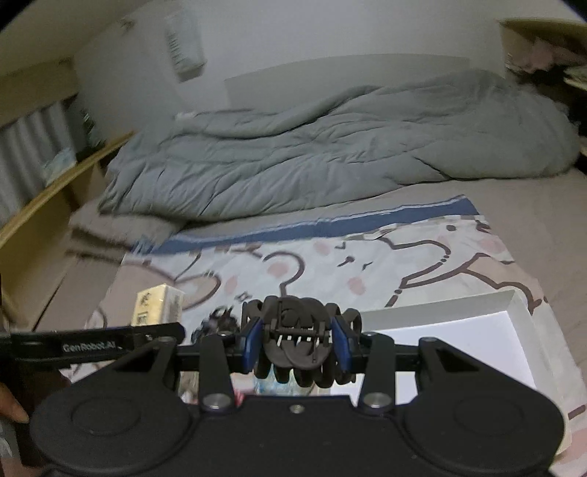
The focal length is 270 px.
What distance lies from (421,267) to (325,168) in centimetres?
41.7

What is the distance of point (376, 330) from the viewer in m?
0.404

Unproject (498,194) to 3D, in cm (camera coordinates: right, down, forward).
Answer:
(57.5, -17.5, 62.0)

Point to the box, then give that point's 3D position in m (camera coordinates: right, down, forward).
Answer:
(514, 305), at (0.345, 0.080, 0.333)

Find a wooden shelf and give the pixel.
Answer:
(55, 191)

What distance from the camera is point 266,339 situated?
0.419ft

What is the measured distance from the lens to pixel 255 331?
11.5cm

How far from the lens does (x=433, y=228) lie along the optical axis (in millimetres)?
551

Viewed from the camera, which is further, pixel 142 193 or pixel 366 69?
pixel 366 69

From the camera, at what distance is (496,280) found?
399mm

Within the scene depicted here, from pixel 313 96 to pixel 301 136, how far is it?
31.1 cm

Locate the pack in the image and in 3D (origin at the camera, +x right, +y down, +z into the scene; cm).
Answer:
[160, 303], at (-11.1, 3.8, 19.6)

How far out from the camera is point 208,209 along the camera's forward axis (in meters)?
0.783

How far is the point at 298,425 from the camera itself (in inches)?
1.94

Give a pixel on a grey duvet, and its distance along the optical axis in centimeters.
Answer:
(330, 158), 77.5 centimeters

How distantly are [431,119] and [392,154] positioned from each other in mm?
292

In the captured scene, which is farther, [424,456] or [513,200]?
[513,200]

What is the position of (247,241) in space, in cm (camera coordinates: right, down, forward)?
(-12.7, -3.3, 66.4)

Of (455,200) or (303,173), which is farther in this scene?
(303,173)

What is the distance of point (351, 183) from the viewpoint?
0.748 metres

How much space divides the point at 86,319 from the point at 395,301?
77.4 centimetres
